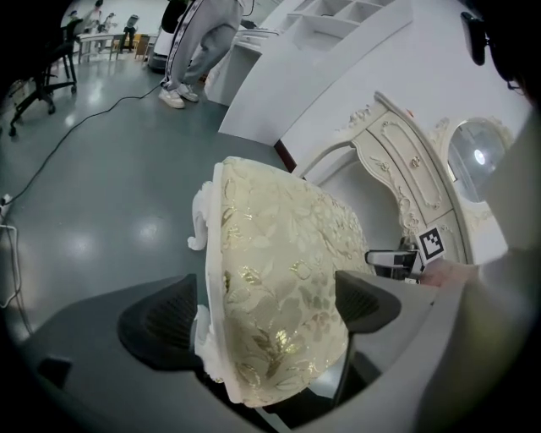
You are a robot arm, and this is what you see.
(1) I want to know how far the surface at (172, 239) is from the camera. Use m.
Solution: 0.395
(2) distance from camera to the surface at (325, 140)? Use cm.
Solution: 46.0
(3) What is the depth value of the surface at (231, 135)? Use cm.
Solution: 89.2
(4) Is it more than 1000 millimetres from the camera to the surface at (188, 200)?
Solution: No
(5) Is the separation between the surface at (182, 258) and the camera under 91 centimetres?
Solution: Yes
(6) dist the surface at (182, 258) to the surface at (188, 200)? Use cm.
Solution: 25.2
